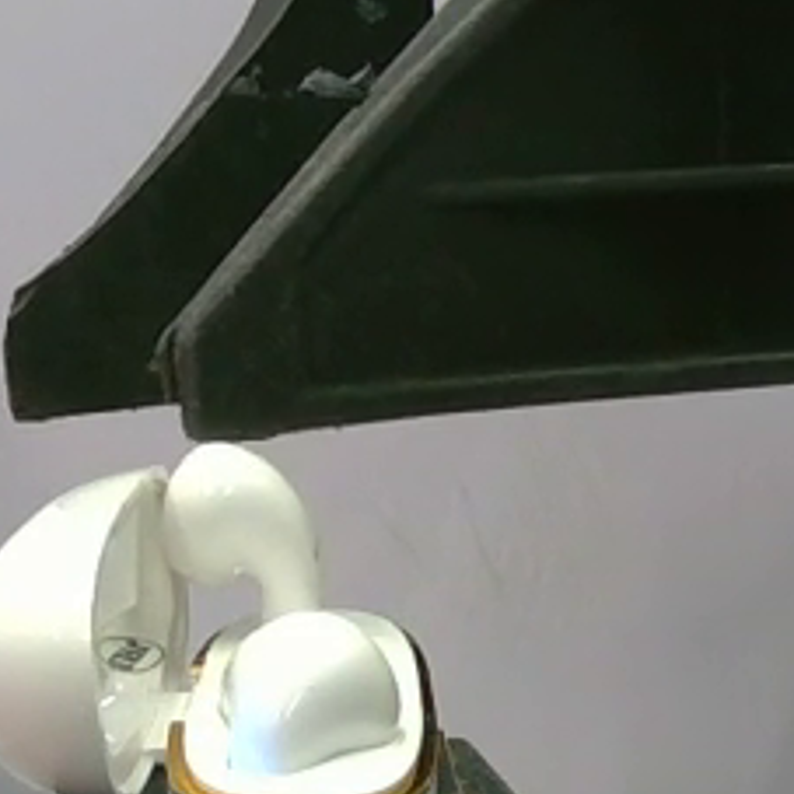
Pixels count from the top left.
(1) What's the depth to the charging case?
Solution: About 107mm
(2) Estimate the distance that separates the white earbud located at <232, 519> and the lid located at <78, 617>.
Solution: About 24mm
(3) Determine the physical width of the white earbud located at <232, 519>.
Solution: About 16mm
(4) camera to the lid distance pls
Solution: About 113mm
